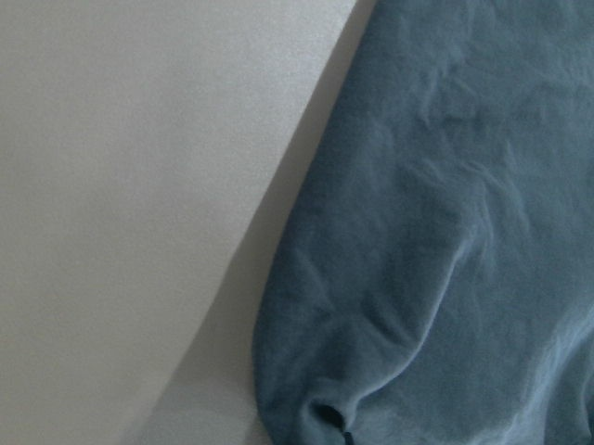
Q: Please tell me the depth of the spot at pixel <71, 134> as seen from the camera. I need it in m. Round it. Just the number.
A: 0.13
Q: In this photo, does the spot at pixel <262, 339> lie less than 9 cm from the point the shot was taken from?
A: no
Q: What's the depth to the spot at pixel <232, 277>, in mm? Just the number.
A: 158
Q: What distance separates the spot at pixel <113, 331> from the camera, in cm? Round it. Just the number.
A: 14
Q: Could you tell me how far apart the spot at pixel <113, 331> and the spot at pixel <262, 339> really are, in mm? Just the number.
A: 53
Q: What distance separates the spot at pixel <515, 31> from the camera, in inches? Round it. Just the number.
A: 9
